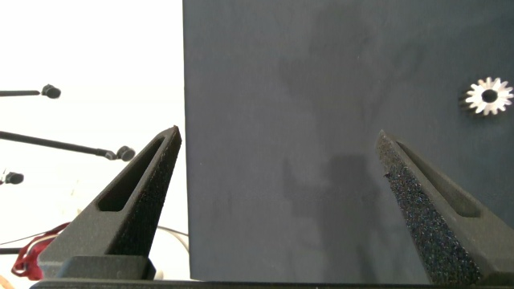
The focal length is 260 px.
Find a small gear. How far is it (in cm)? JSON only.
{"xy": [490, 95], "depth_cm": 29.6}
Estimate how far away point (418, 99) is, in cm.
33.6
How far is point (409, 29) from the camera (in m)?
0.340
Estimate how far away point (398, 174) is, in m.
0.105
